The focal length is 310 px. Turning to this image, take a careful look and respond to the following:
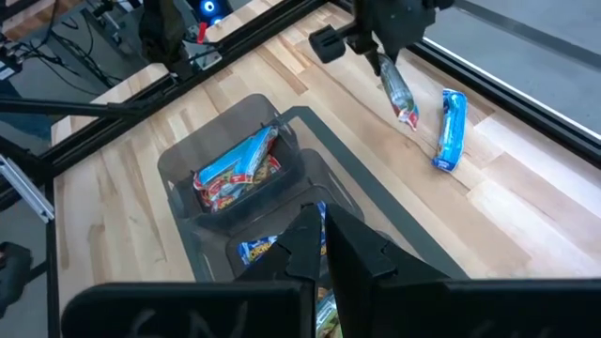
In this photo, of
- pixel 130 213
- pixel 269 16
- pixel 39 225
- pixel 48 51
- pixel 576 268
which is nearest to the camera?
pixel 576 268

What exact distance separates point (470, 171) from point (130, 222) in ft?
1.766

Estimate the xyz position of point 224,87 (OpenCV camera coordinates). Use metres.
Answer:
(-0.154, -0.166, 0.641)

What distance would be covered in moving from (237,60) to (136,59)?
201.0 centimetres

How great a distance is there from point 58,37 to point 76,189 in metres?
1.142

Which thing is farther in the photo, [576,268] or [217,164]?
[217,164]

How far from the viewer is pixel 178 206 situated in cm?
44.6

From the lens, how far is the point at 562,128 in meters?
0.386

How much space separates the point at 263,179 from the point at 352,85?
0.236 m

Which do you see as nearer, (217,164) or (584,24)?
(217,164)

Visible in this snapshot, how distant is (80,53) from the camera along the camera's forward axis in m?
1.433

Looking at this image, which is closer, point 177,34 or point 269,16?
point 177,34

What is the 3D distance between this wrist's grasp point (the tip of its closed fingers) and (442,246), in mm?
316

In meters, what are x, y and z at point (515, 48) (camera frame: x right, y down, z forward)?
(1.093, -0.600, 1.532)

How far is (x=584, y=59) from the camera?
1.394 m

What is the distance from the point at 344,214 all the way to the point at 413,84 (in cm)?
47.6

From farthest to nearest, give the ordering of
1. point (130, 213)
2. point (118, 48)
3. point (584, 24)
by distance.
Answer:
1. point (118, 48)
2. point (584, 24)
3. point (130, 213)

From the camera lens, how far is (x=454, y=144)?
0.411 meters

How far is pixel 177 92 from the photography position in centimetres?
66.2

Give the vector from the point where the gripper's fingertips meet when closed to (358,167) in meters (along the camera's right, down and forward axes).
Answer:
(0.078, -0.018, 0.347)

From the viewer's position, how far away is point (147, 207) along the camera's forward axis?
53.2 centimetres

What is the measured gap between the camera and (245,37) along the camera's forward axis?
69.7cm

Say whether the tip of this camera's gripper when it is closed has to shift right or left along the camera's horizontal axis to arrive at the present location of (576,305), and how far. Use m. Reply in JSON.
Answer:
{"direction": "right", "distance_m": 0.022}

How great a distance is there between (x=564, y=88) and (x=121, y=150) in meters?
1.733

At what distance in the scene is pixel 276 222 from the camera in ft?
1.452

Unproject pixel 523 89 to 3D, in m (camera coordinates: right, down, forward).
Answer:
(1.032, -0.356, 1.392)

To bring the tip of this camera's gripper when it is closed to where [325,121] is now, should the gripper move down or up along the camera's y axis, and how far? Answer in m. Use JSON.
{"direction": "up", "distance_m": 0.095}
